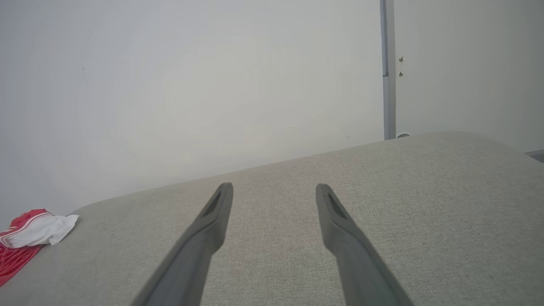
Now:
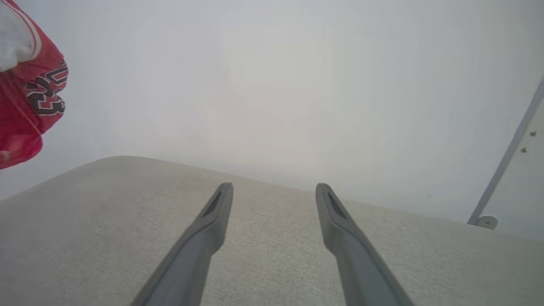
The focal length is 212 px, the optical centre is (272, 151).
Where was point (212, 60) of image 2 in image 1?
[134, 91]
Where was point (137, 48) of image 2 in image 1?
[60, 105]
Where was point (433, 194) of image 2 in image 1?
[350, 132]
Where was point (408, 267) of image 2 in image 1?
[323, 181]
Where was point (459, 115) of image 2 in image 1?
[339, 66]
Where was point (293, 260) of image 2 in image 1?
[242, 210]
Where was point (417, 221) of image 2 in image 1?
[333, 153]
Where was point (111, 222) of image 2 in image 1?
[90, 251]
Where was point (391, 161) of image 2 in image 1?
[310, 120]
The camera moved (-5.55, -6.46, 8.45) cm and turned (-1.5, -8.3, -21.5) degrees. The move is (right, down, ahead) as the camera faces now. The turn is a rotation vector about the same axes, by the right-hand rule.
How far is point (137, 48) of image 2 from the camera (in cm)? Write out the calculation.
Same point in image 1: (60, 105)
Lens distortion: too large to triangulate
Depth by eye ≈ 58.5 cm
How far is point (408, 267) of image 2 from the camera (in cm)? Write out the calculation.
Same point in image 1: (323, 181)
Lens distortion: small
Without the rotation = (323, 181) rotated by (1.5, 8.3, 21.5) degrees = (341, 200)
Parallax in x = 341 - 408 = -67 px
Pixels from centre = 341 - 272 = 69 px
Depth = (focal length · move right - pixels from centre · move ahead) / parallax = (212 · (-5.55) - 69 · 8.45) / (-67) = (-1176.6 - 583.05) / (-67) = -1759.65 / (-67) = 26.3 cm
